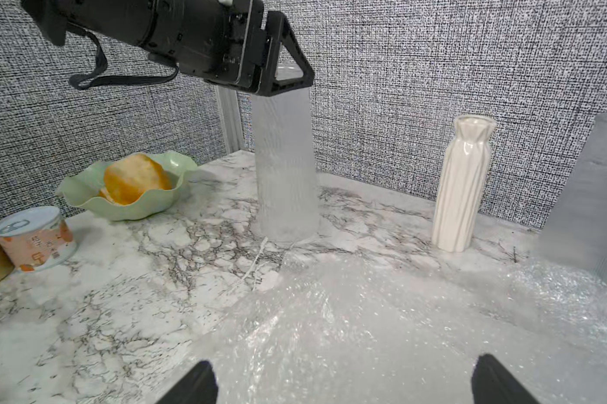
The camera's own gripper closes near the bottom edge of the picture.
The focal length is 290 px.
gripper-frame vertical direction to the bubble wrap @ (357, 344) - down
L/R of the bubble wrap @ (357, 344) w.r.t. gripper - right
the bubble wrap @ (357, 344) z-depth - 33.2 cm
